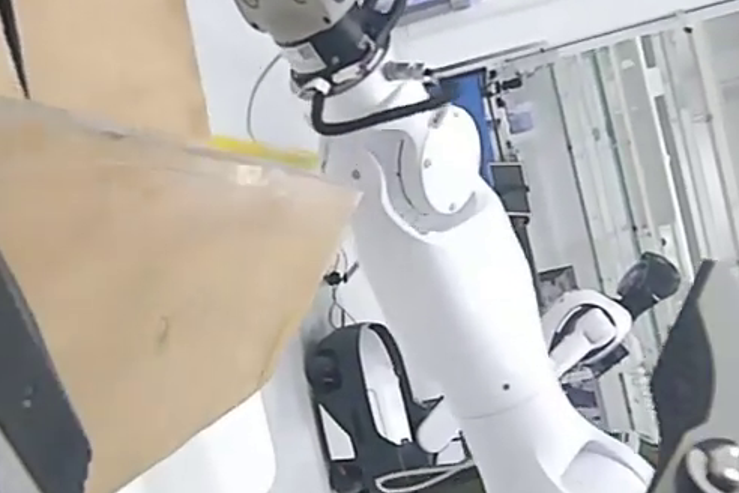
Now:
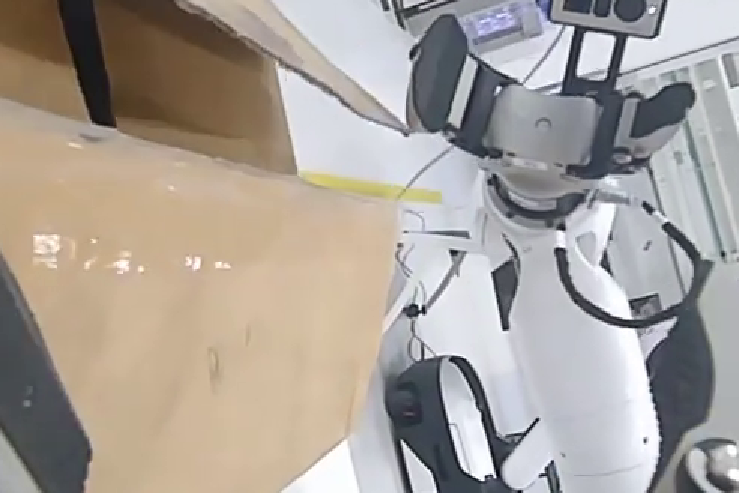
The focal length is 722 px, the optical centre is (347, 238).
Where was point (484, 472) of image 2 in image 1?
[400, 436]
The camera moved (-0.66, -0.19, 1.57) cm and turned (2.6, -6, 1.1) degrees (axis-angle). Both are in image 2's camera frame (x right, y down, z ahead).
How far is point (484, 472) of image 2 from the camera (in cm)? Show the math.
Same point in image 1: (400, 436)
Lens distortion: small
With the camera's turn undone = (400, 436) rotated by (-2.6, 6, -1.1) degrees = (482, 473)
Disparity in x = 482 - 484 = -2 px, too small to triangulate
Estimated depth ≈ 289.0 cm
